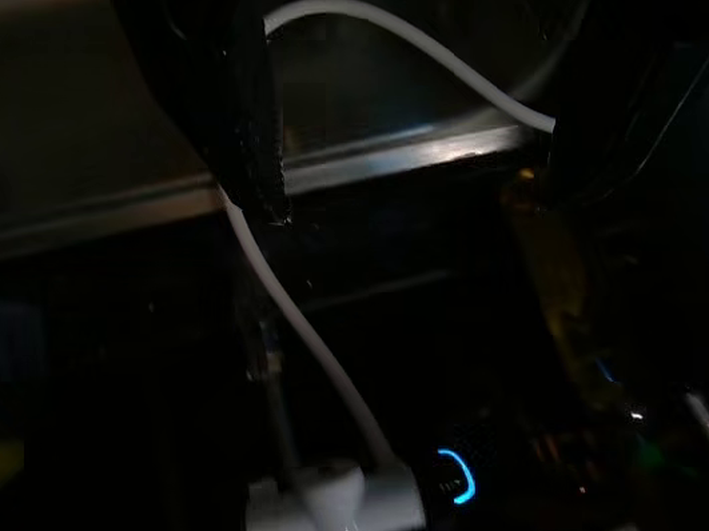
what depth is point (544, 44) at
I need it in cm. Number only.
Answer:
37.2
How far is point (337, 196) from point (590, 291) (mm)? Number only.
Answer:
236
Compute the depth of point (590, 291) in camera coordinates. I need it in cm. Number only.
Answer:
45.7
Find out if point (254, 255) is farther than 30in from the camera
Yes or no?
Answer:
no
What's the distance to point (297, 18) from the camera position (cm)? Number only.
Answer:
42.3
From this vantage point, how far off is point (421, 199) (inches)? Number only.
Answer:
18.3
